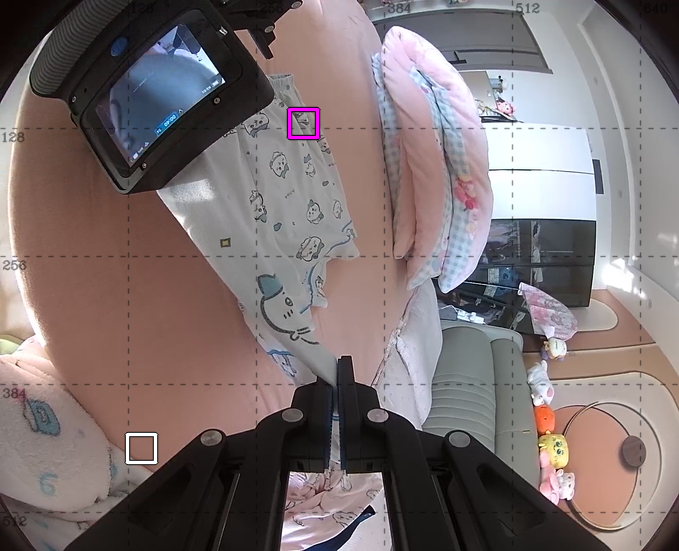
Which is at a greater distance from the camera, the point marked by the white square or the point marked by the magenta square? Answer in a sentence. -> The point marked by the magenta square is farther.
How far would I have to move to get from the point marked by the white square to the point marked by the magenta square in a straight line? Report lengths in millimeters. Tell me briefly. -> Roughly 432 mm.
